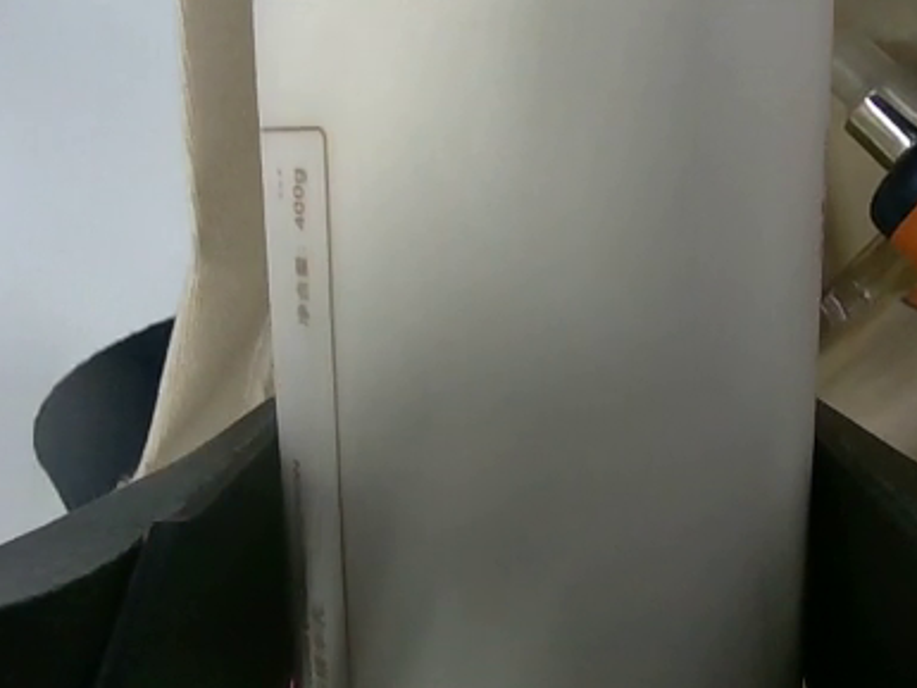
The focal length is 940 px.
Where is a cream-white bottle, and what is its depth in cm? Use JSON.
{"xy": [549, 255], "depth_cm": 8.4}
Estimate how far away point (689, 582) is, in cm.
9.3
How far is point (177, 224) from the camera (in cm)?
47.1
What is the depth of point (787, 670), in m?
0.107
